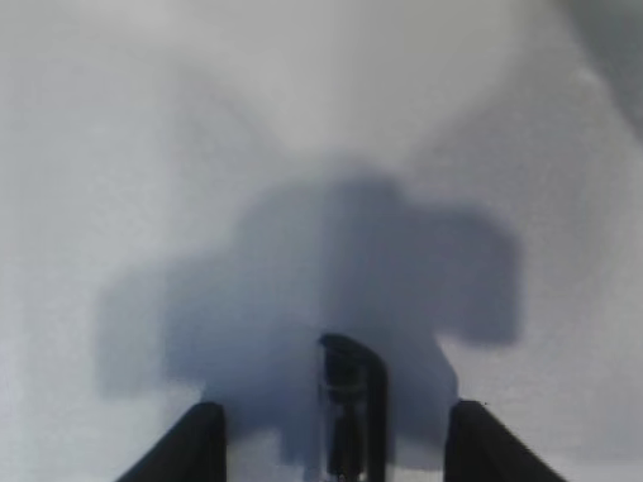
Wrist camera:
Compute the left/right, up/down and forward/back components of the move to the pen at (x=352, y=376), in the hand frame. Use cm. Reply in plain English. 0.3 cm right, 1.6 cm up and 0.2 cm back, relative to the hand.
